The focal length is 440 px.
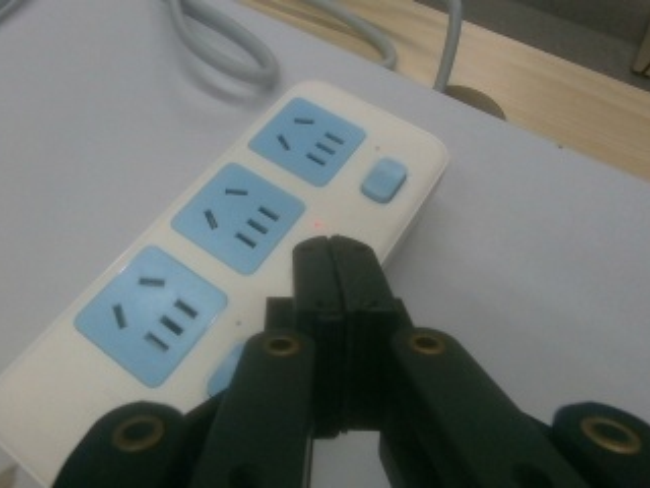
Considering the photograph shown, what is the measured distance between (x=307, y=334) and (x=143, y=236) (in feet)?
0.28

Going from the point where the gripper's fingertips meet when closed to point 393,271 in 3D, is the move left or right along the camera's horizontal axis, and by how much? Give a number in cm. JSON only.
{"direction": "right", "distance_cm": 2.7}

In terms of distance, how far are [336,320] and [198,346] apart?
0.06 metres

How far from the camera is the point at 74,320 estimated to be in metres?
0.12

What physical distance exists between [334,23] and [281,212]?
183 mm

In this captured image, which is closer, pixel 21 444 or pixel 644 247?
pixel 21 444

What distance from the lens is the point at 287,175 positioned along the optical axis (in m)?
0.16

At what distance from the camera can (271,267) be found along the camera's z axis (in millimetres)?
139

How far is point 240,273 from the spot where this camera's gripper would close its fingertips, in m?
0.04

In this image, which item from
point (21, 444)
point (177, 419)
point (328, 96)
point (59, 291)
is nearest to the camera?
point (177, 419)

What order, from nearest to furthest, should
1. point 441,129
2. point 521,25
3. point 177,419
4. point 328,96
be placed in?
point 177,419, point 328,96, point 441,129, point 521,25

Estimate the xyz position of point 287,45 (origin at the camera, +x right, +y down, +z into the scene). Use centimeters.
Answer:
(-2.1, -10.7, 23.6)

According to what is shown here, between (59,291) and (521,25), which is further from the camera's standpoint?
(521,25)

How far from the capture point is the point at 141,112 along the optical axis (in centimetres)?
20.4

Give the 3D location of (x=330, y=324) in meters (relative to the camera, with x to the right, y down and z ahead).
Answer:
(0.001, 0.014, 0.079)

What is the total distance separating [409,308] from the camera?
17.0 cm

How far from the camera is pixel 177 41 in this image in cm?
23.2

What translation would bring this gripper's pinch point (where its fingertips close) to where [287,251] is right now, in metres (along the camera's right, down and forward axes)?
(-0.012, -0.004, 0.030)

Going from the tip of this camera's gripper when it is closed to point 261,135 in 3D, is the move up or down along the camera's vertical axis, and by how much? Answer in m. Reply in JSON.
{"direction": "up", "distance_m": 0.048}

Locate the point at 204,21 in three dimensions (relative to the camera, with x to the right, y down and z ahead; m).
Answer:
(-0.067, -0.123, 0.237)

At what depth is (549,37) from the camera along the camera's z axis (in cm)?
141.3

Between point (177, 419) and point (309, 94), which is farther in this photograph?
point (309, 94)

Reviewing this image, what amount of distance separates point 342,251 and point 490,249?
0.11m

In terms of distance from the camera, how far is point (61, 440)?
10.9 cm

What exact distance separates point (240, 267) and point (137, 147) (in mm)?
96

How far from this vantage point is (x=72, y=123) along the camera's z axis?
0.20 metres

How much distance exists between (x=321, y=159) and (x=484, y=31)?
20.0 centimetres
